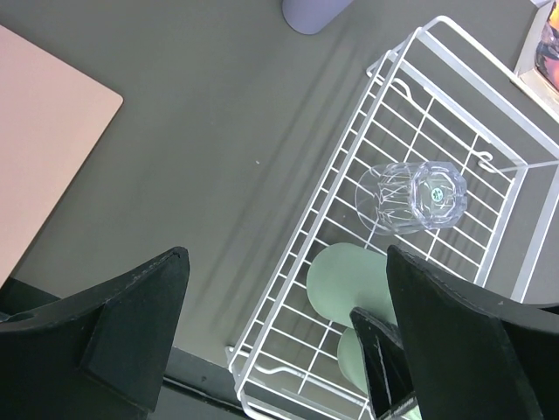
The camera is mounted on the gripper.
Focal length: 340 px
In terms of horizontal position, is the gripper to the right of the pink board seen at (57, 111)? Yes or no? Yes
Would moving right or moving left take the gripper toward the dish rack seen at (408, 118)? right
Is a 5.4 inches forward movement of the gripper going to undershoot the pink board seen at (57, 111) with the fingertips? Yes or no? Yes
